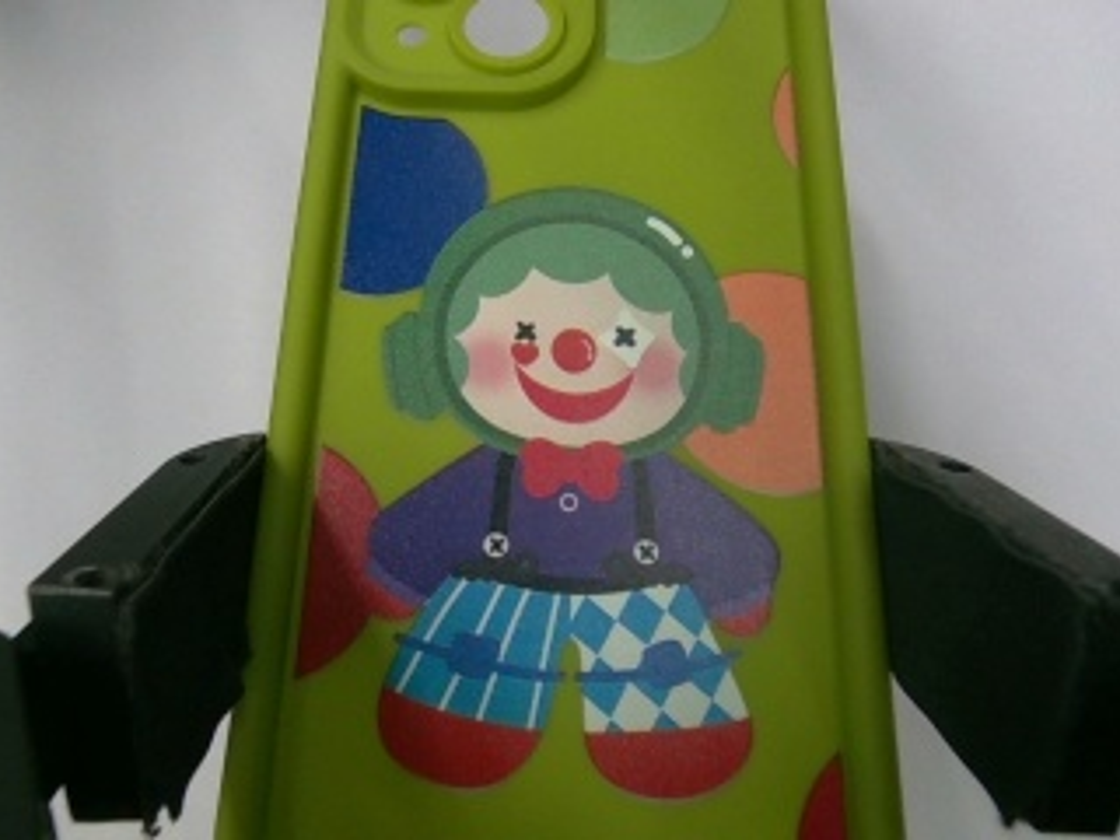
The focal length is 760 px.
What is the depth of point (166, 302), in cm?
19.7
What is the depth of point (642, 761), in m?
0.079
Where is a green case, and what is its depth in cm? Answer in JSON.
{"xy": [568, 642], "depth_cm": 8.2}
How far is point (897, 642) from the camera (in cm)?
8.0
